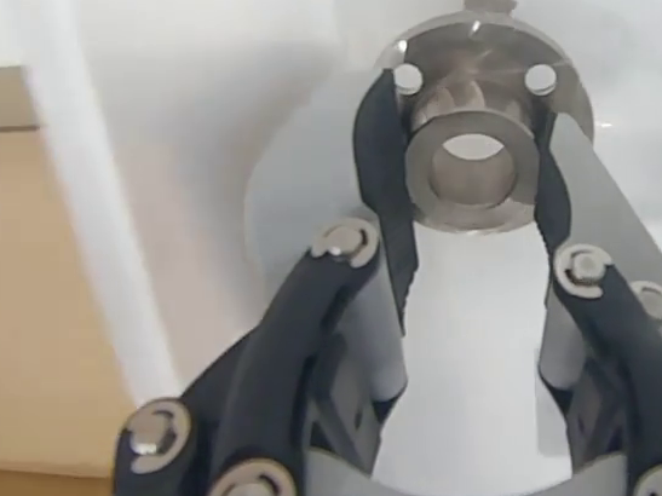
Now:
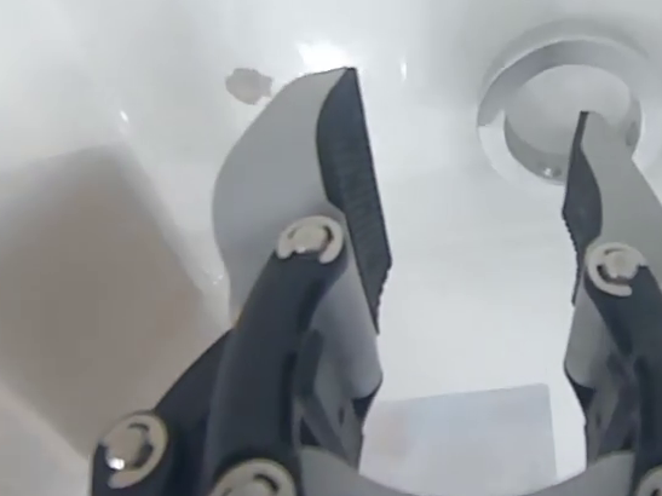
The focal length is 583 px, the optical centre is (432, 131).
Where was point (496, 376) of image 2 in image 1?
hidden
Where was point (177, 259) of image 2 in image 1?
hidden
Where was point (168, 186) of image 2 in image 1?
hidden
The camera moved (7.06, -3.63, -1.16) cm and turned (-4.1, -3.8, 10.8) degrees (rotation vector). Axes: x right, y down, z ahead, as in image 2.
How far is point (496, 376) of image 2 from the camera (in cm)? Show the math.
In image 1: hidden, so can't triangulate
Depth by eye ≈ 21.1 cm
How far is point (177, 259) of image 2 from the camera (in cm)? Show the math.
In image 1: hidden, so can't triangulate
Depth by eye ≈ 18.9 cm
